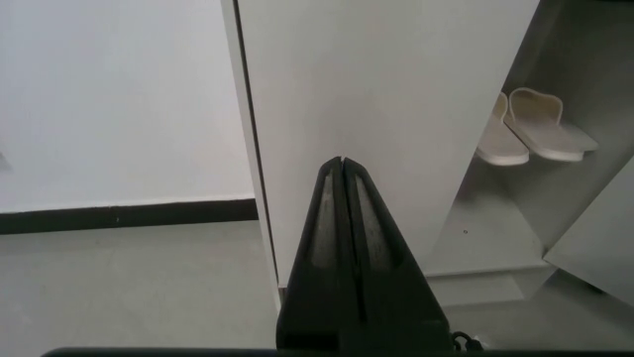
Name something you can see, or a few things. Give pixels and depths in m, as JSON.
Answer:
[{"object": "white slippers", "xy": [536, 125], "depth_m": 0.465}]

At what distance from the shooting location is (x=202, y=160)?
2.162 feet

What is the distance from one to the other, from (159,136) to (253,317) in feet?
1.260

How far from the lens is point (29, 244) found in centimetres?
73.1

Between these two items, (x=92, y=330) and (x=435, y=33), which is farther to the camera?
(x=92, y=330)

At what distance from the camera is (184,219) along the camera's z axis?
2.461 feet

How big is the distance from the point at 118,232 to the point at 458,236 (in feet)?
2.387

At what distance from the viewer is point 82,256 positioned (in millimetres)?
707

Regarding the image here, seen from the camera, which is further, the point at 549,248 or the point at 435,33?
the point at 549,248

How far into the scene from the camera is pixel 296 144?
315 mm

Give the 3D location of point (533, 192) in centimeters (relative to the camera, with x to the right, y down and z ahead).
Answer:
(39.9, 2.0, 58.9)

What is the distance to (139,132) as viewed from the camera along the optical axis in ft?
1.993

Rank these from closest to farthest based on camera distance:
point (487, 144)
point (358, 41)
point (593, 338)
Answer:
1. point (358, 41)
2. point (487, 144)
3. point (593, 338)

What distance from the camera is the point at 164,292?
651mm

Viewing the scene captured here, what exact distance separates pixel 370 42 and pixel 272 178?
0.161m

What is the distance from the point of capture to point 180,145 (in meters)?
0.632

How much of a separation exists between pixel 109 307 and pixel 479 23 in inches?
29.34

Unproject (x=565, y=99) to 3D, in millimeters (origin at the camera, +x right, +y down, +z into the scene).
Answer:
(396, -129, 510)
